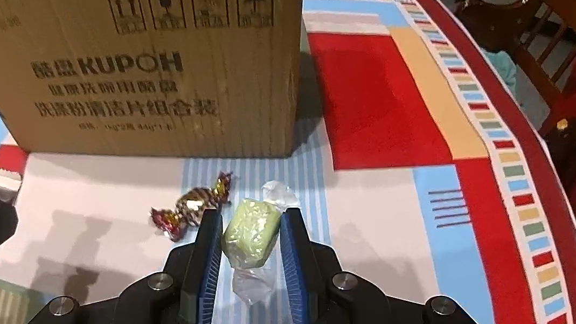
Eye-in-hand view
Query: Would cropping away the left half of this picture keep the foil-wrapped candy located at 190,206 in view?
(a) no
(b) yes
Result: (a)
Query: If a flash went off at the camera, which object would its light reach last, the foil-wrapped candy located at 190,206 or the small green sweet located at 252,228?
(a) the foil-wrapped candy
(b) the small green sweet
Result: (a)
Query: Moving sideways, through which edge could the foil-wrapped candy located at 190,206 leave the frame only after the longer trip: right or left?
(a) left
(b) right
Result: (b)
Query: If you counted objects on each side of the photo's vertical midline, which side's count, left or right, would leave out the cardboard box located at 151,35?
(a) left
(b) right
Result: (b)
